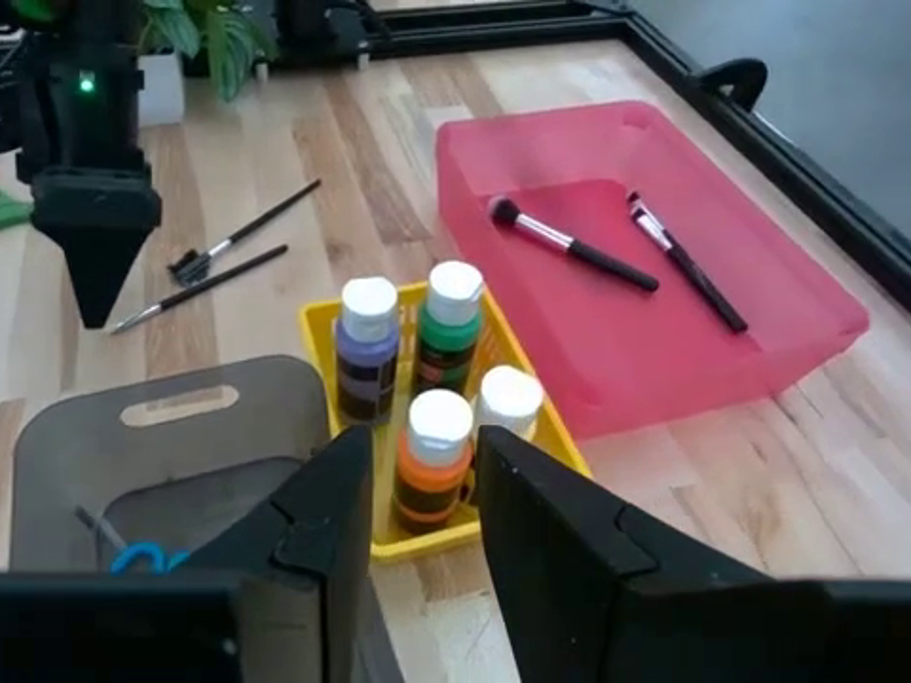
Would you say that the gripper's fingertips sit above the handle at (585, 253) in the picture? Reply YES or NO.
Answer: NO
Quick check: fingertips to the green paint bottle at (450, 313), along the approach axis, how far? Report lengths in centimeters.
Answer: approx. 20.3cm
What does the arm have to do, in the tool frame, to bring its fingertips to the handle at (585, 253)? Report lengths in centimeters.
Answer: 15.0cm to the right, 4.3cm down and 36.0cm forward
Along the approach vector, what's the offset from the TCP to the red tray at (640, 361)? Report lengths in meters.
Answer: approx. 0.286m
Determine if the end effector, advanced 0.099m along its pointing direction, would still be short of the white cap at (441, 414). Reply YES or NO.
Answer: YES
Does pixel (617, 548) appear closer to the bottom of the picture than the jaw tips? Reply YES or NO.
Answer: YES
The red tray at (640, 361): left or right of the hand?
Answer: right
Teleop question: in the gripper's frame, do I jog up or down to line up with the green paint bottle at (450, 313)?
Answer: down
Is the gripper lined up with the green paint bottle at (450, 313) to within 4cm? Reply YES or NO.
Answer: NO
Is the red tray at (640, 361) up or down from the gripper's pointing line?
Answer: down
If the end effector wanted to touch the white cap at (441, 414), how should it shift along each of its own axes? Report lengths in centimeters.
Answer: 1.9cm to the right, 6.3cm down and 13.6cm forward
